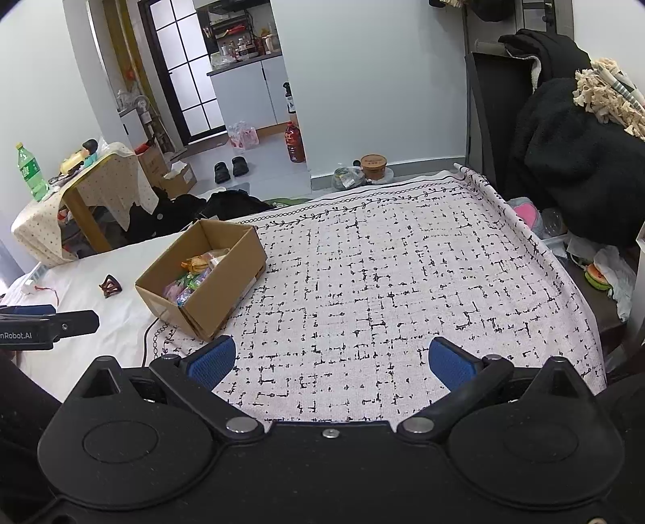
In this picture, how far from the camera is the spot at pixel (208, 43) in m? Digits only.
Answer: 2.25
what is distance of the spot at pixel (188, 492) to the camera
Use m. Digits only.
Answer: 0.04
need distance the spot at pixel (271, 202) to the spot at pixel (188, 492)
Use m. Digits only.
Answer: 1.72
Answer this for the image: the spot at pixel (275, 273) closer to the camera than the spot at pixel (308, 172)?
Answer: yes
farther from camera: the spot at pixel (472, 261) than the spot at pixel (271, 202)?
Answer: no
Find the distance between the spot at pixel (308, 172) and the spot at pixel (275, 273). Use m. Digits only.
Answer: 1.25
